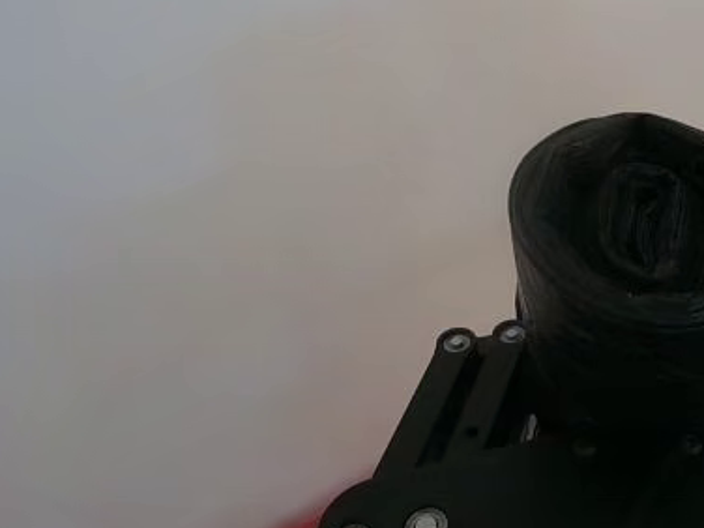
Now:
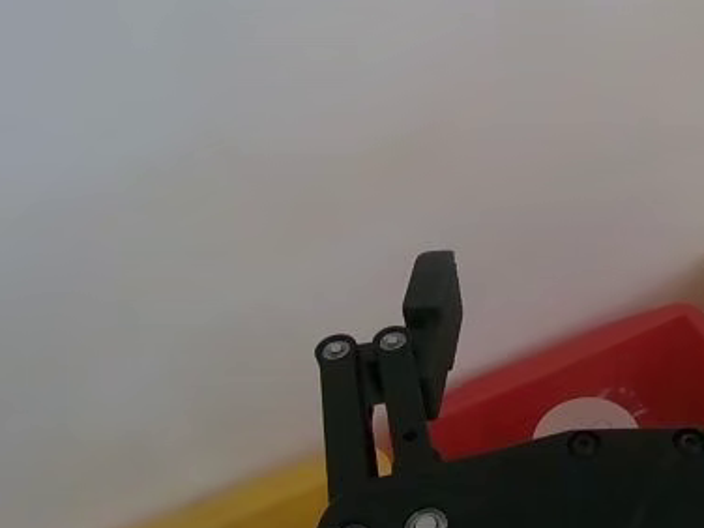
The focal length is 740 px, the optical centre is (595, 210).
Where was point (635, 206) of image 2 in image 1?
[397, 337]
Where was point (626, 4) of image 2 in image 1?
[326, 116]
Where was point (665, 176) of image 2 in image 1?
[431, 298]
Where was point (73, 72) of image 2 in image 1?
out of view
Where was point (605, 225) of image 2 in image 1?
[359, 365]
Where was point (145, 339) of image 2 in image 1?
out of view
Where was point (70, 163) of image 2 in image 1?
out of view
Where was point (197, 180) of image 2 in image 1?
out of view
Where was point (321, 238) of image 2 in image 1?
out of view
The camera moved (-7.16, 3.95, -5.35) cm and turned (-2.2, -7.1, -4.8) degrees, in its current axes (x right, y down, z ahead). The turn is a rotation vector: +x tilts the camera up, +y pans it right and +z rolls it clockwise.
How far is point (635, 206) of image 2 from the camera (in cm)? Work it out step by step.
In image 1: (397, 337)
Lens distortion: small
Corrected for the turn = (397, 337) rotated by (2.2, 7.1, 4.8) degrees = (485, 292)
Parallax in x = 485 - 635 = -150 px
Pixels from centre = 485 - 595 = -110 px
Depth = (focal length · move right - pixels from centre · move ahead) / parallax = (740 · (-7.16) - (-110) · (-5.35)) / (-150) = (-5298.4 - 588.5) / (-150) = -5886.9 / (-150) = 39.2 cm
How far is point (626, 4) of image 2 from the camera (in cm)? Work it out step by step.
In image 1: (326, 116)
Lens distortion: small
Corrected for the turn = (326, 116) rotated by (2.2, 7.1, 4.8) degrees = (434, 73)
Parallax in x = 434 - 626 = -192 px
Pixels from centre = 434 - 595 = -161 px
Depth = (focal length · move right - pixels from centre · move ahead) / parallax = (740 · (-7.16) - (-161) · (-5.35)) / (-192) = (-5298.4 - 861.35) / (-192) = -6159.75 / (-192) = 32.1 cm
